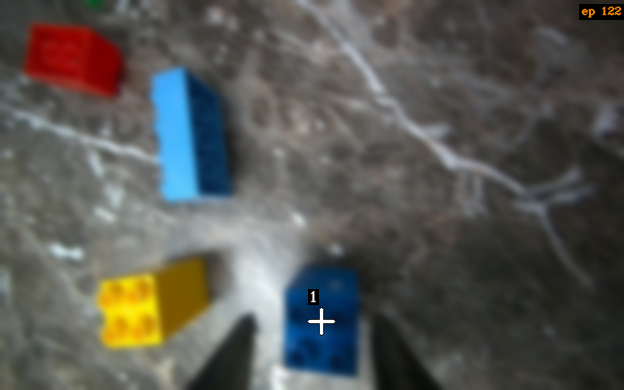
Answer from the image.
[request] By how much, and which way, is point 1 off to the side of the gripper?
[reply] My estimate is 0.4 cm to the right.
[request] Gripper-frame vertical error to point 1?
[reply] That's 0.8 cm up, gripper frame.
